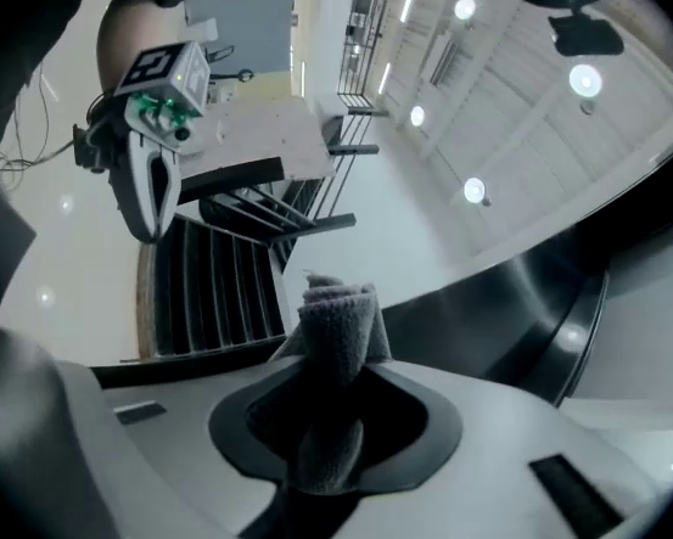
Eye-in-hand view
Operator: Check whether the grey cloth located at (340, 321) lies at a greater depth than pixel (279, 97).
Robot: nope
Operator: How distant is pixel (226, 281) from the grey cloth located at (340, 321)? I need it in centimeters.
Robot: That's roughly 198.2 centimeters.
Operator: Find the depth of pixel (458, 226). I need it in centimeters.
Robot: 409.3 centimeters.
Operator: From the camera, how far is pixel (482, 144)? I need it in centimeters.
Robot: 286.9 centimeters or so.
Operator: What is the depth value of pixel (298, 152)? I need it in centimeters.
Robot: Looks like 166.0 centimeters.
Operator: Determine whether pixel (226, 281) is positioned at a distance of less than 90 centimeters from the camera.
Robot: nope
